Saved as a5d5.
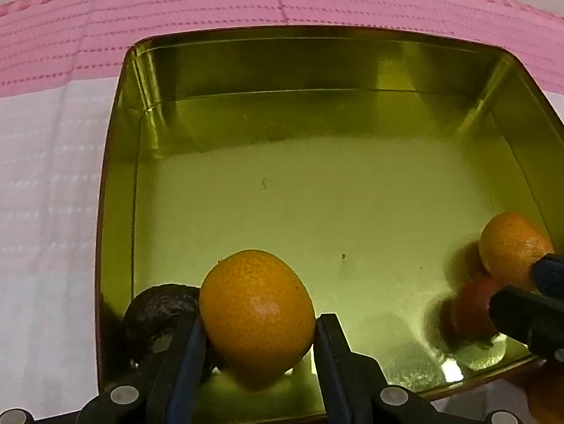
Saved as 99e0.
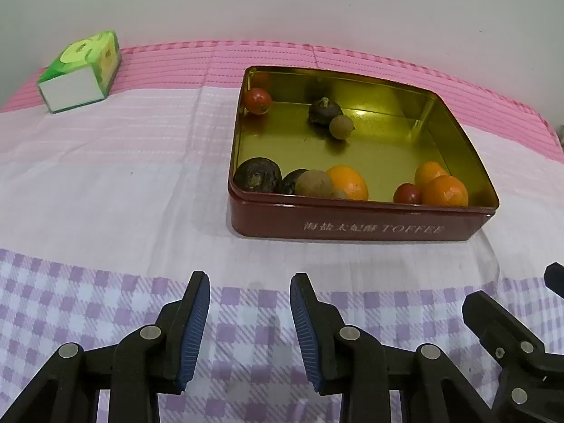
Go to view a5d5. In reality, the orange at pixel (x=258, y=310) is 1.3 inches wide.
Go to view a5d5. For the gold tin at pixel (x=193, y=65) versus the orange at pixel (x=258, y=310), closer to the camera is the orange.
